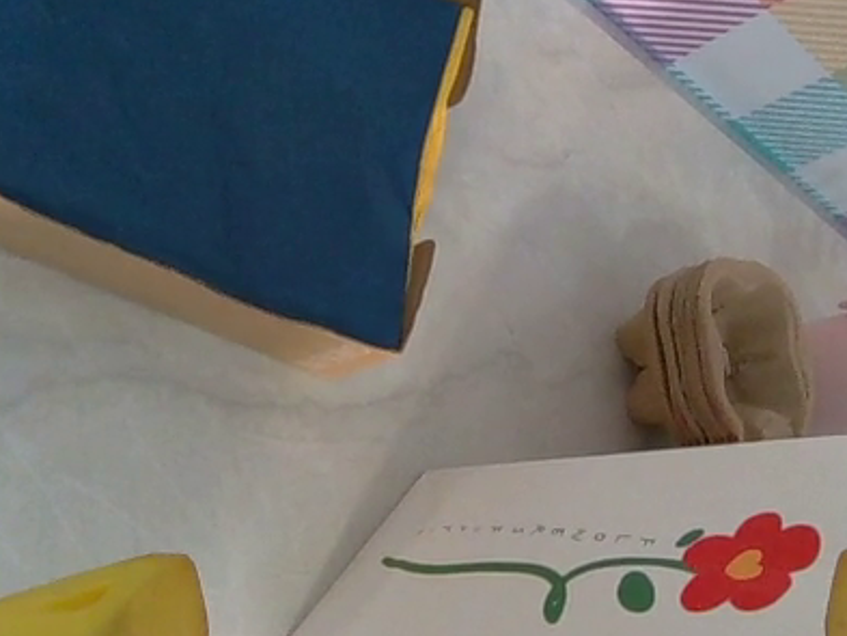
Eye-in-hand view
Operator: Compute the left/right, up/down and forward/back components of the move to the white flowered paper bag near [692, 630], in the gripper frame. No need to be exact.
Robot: In the end effector's own frame, reaching the white flowered paper bag near [692, 630] takes a move of 0.05 m to the right, 0.10 m down and 0.09 m forward.
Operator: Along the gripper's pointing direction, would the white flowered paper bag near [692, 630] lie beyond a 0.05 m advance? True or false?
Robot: True.
